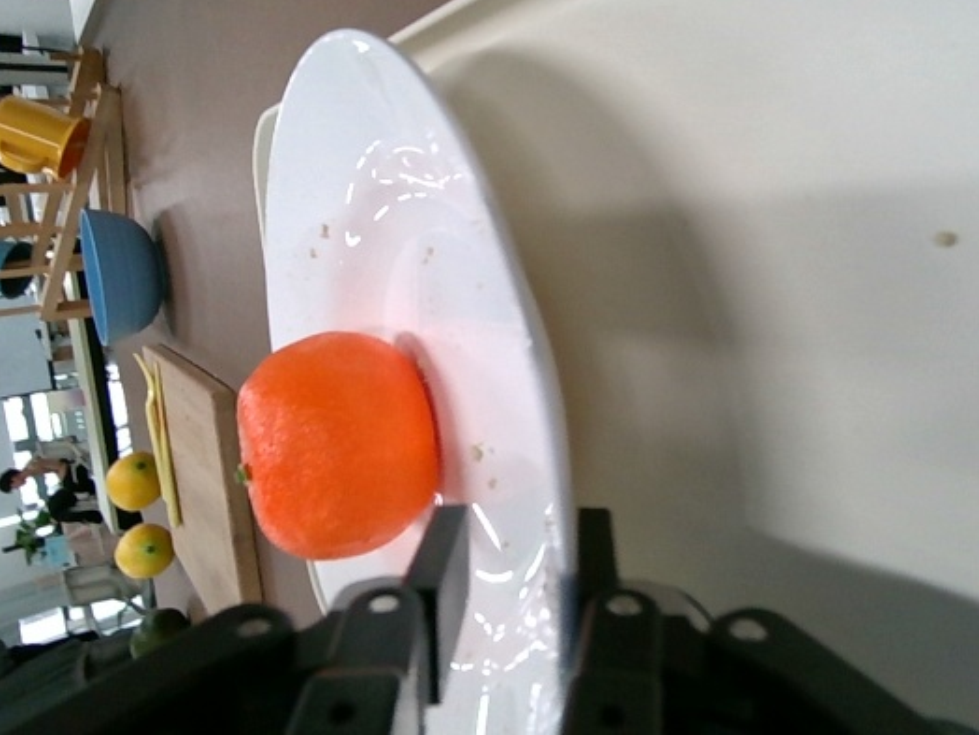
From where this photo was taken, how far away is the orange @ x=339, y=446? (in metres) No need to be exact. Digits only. 0.21
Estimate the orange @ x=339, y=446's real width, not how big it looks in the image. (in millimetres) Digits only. 59
